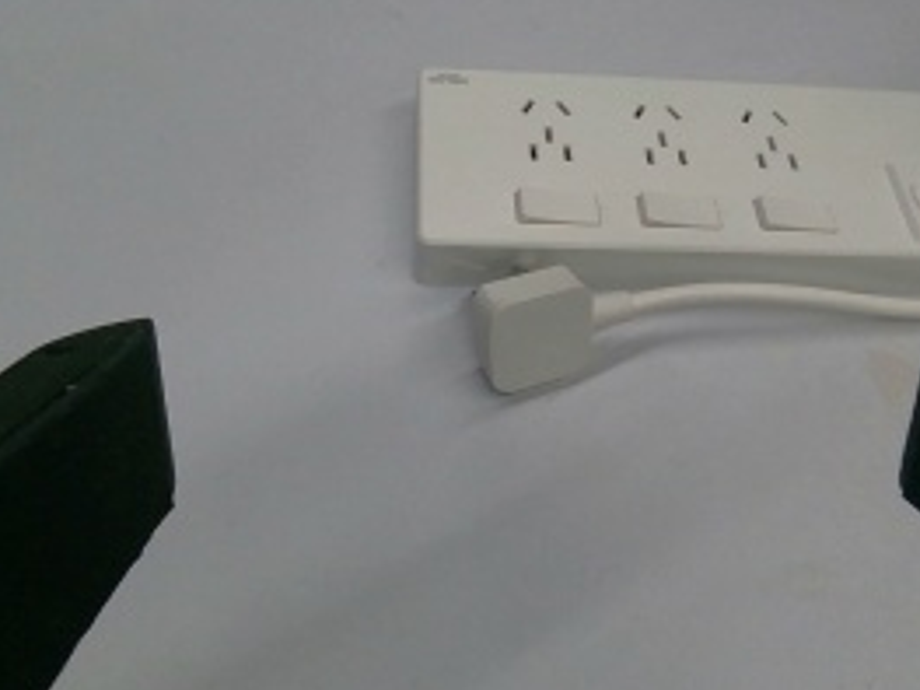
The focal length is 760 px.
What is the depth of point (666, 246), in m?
0.26
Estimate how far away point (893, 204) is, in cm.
27.9
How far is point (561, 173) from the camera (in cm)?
27.2
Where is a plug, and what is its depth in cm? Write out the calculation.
Pixel: (533, 306)
Edge pixels: (481, 342), (589, 315)
Size in pixels = √((589 - 481)² + (342 - 315)²) = 111 px
Physical size ≈ 3.6 cm
Depth = focal length × physical size / size in pixels = 760 × 3.6 / 111 = 24.6 cm
